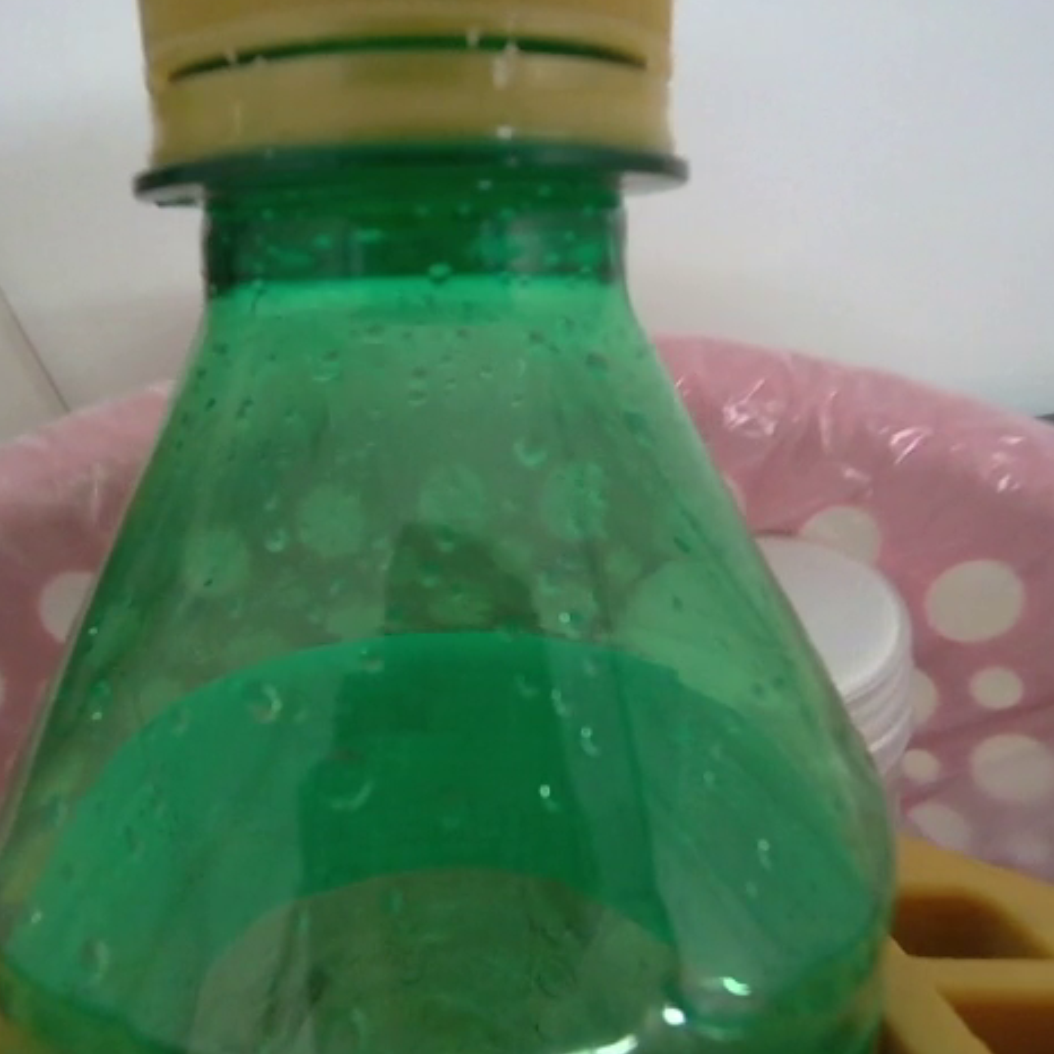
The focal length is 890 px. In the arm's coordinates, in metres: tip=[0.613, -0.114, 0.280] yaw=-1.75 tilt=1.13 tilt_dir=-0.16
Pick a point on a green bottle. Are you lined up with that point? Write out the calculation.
Green bottle: pixel (435, 661)
Spot straight below the gripper: (455, 840)
Offset right in the picture ≈ 0.000 m
Offset up in the picture ≈ -0.003 m
Picture right, in the arm's axes = (cos(yaw), sin(yaw)) = (cos(-1.75), sin(-1.75)) = (-0.178, -0.984)
Picture up, in the arm's axes = (-sin(yaw), cos(yaw)) = (0.984, -0.178)
Move = offset right × picture right + offset up × picture up = 0.000 × (-0.178, -0.984) + (-0.003) × (0.984, -0.178) = (-0.003, 0.001) m
New position = tip + move = (0.613, -0.114) + (-0.003, 0.001) = (0.610, -0.113) m
Length of the move = √((-0.003)² + 0.001²) = 0.003 m
Lined up (within 0.02 m)? 0.003 < 0.02, so yes
